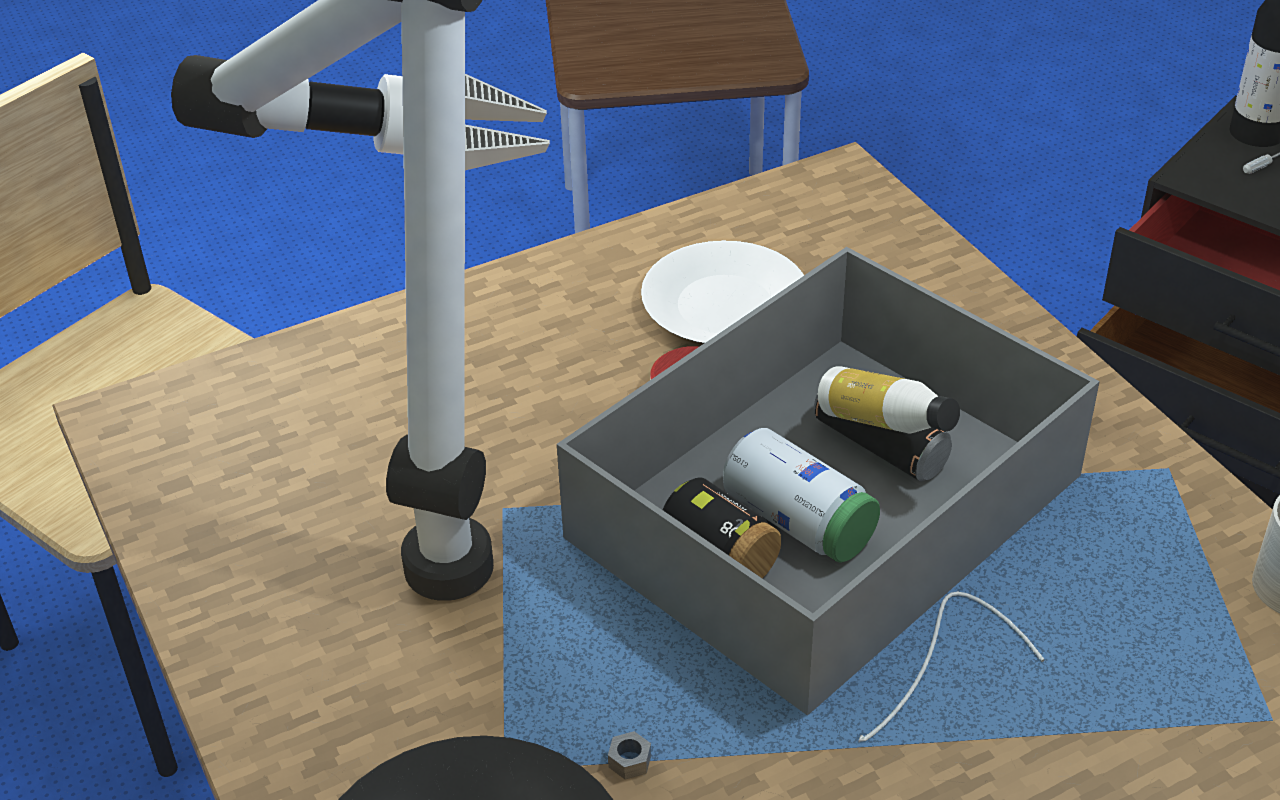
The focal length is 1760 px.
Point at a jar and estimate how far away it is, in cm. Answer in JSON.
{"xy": [726, 524], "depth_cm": 156.0}
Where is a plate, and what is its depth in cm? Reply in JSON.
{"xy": [713, 286], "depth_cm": 191.8}
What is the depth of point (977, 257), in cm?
195.3
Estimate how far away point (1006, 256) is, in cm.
340.5
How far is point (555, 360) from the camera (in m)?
1.84
